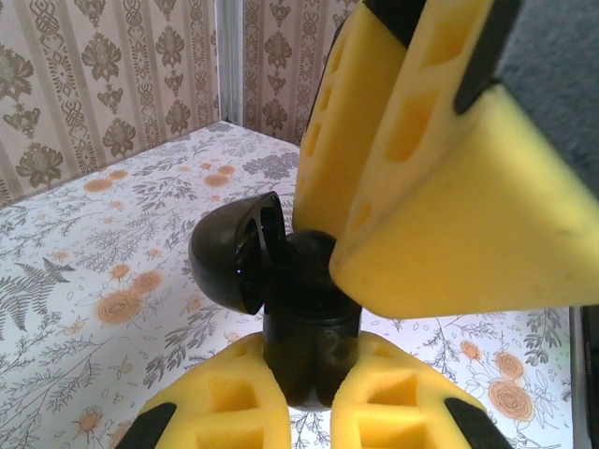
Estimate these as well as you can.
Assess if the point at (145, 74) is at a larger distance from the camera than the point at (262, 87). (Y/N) N
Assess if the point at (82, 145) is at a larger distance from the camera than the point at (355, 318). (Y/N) Y
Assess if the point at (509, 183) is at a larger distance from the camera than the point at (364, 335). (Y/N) N
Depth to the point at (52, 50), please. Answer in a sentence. I'd say 51.9cm.
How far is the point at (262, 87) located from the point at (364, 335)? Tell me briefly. Somewhere around 80.7cm.
